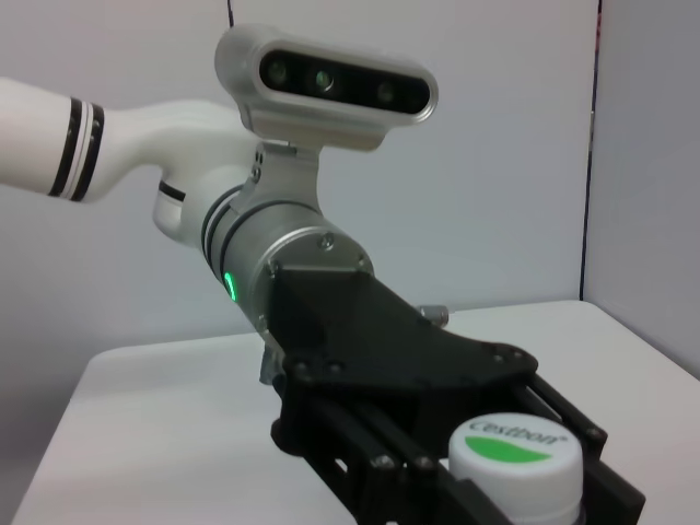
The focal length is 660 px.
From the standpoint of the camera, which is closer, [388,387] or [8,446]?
[388,387]

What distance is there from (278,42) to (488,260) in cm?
57.3

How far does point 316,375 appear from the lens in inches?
7.44

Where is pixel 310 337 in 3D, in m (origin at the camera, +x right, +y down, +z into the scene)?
(-0.016, 0.026, 0.232)

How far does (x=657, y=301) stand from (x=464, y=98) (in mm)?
294

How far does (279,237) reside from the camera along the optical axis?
0.282 m

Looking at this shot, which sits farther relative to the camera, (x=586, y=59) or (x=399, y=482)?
(x=586, y=59)

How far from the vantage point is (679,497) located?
47.9 centimetres

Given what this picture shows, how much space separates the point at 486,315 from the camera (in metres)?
0.796

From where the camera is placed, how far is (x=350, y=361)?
20.1 centimetres

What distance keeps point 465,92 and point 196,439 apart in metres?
0.449

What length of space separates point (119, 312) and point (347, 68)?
549 mm

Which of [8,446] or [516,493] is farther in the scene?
[8,446]

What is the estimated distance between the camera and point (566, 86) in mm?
738

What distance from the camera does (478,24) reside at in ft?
2.298

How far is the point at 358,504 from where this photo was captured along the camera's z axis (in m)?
0.172

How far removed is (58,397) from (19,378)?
4.7 centimetres

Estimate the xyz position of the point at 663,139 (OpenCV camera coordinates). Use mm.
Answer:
(297, -121, 648)

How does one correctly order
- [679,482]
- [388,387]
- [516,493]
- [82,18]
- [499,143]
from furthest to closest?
[499,143], [82,18], [679,482], [388,387], [516,493]

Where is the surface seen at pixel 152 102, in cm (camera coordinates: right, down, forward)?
(-20.8, -16.5, 67.8)

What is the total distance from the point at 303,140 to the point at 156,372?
456mm

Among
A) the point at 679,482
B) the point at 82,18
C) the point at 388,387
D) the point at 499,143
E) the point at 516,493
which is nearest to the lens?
the point at 516,493

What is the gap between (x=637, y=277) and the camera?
71.9cm
